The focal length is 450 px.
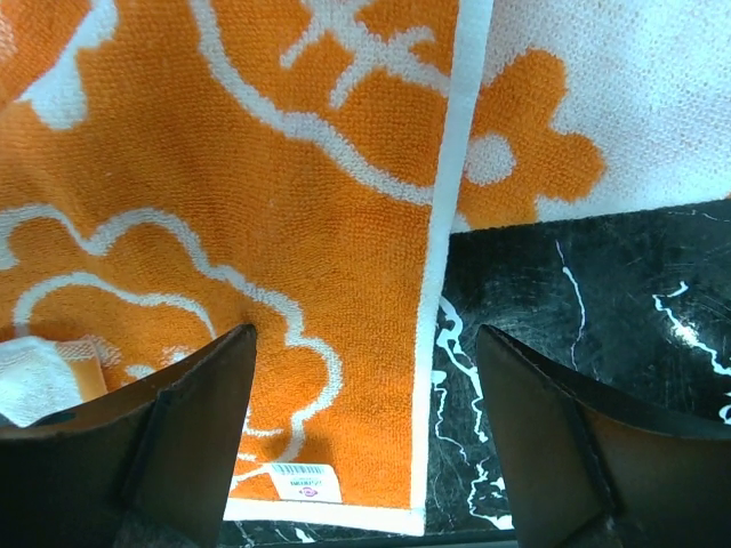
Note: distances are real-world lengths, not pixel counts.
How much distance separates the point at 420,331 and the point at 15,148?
13.0cm

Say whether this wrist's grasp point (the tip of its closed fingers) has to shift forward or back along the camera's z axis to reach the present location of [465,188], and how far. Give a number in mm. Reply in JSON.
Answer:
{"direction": "back", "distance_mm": 23}

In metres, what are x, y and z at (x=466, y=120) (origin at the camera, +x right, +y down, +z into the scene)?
(0.025, -0.040, 0.114)

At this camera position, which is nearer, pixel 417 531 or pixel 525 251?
pixel 525 251

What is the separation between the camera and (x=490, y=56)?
4.30 inches

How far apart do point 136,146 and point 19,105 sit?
2.9cm

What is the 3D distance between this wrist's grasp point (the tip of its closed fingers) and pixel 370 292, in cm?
1.5

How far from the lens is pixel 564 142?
0.386 ft

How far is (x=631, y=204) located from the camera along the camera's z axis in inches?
4.84

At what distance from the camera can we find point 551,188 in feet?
0.406

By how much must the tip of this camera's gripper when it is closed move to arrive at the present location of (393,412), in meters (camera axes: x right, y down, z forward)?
(0.011, 0.034, 0.030)

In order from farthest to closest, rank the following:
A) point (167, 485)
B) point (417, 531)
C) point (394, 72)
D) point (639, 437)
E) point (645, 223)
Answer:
point (417, 531) > point (645, 223) > point (394, 72) > point (167, 485) > point (639, 437)

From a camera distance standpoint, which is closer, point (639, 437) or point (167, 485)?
point (639, 437)

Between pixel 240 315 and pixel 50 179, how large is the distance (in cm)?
6.8

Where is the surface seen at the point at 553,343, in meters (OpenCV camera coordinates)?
(0.065, 0.023, 0.159)

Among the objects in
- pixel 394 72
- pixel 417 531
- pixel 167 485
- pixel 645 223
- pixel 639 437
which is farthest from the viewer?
pixel 417 531

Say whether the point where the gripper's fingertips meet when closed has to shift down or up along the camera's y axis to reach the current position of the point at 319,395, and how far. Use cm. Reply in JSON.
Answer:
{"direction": "down", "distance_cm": 2.6}

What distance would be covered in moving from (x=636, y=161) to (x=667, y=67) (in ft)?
0.074

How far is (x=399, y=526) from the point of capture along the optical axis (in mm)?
220

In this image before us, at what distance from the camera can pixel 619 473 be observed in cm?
6.5

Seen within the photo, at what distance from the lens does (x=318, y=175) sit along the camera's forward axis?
0.406ft

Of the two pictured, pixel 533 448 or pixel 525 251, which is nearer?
pixel 533 448

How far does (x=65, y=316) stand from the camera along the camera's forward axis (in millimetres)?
167

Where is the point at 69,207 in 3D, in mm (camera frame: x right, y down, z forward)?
(-88, -21, 130)

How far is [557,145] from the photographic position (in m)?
0.118

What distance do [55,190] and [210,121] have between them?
0.166 feet

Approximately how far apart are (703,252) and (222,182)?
14.7cm
